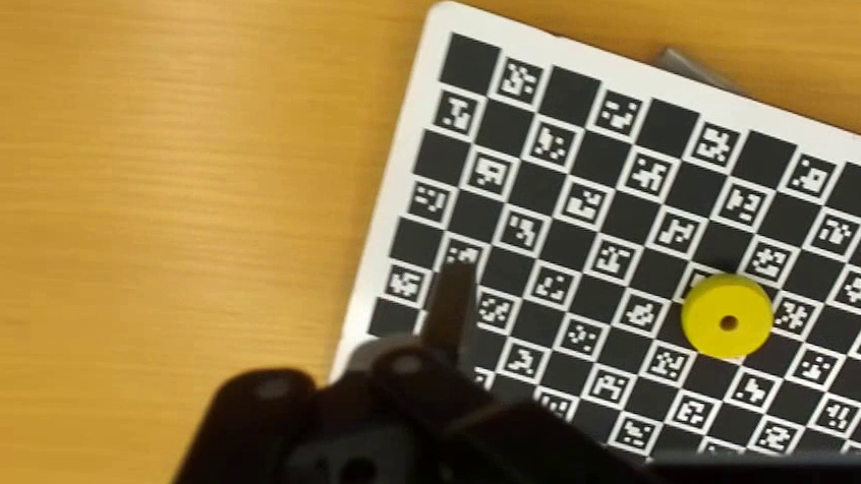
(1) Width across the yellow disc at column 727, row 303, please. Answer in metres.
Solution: About 0.037 meters across.
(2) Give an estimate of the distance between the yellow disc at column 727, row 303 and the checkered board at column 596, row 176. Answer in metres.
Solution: About 0.075 meters.
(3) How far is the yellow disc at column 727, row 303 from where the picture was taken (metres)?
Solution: Around 0.306 meters.
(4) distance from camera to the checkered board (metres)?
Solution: About 0.299 meters from the camera.
